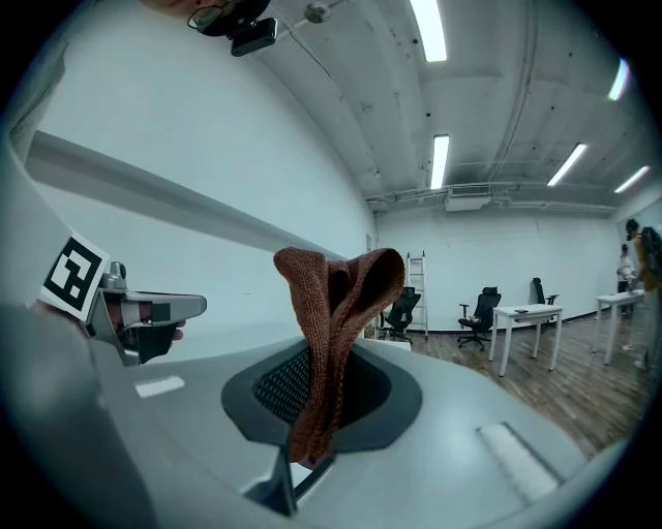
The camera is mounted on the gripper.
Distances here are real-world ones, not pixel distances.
- How far is the point at (353, 146) away from the point at (459, 299)?
- ~3.50 m
- I'd like the distance from the camera to the point at (472, 244).
- It's about 2.69 m away.
- Has the point at (353, 146) got more than 0.9 m of space between it and the camera? Reply YES or NO.
- YES
